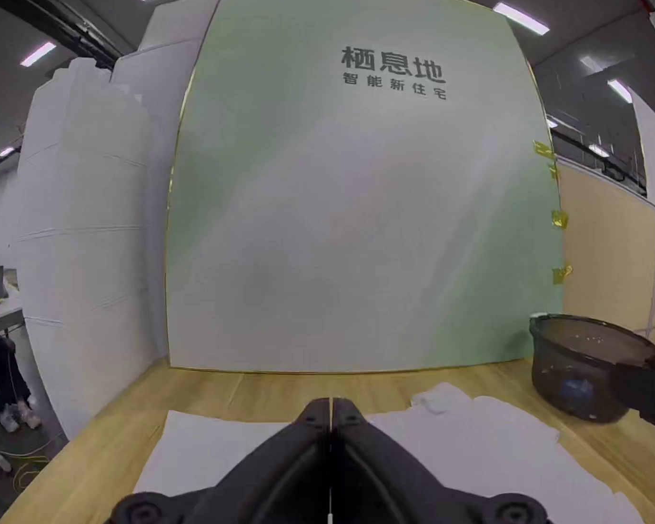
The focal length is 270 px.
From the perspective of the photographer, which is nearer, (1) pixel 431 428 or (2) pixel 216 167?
(1) pixel 431 428

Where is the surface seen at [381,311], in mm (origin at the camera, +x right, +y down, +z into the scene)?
(125, 114, 612)

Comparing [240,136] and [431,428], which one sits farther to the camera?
[240,136]

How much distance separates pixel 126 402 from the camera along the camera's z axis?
40.0 cm

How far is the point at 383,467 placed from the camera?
5.9 cm

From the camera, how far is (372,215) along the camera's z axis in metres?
0.617

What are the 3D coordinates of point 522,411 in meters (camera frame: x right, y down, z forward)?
(0.394, 0.290, 0.391)

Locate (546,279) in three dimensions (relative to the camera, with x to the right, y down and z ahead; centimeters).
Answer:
(66.7, 3.7, 64.9)

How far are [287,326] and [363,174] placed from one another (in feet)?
1.298

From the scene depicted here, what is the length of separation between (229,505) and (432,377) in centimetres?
64.0

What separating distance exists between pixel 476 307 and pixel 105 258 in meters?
0.869

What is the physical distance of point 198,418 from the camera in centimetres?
39.0

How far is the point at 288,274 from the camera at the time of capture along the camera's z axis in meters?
0.599

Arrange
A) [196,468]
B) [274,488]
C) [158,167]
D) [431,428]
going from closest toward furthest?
[274,488], [196,468], [431,428], [158,167]

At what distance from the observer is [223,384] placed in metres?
0.527

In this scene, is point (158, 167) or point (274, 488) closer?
point (274, 488)

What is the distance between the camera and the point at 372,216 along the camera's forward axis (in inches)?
24.27

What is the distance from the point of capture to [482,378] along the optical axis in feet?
1.808

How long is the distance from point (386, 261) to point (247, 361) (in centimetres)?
39.7

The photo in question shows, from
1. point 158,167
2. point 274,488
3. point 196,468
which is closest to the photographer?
point 274,488

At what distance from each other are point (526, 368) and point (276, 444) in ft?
2.607

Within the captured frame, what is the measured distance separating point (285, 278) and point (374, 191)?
0.288 metres

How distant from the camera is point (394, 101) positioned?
2.082ft
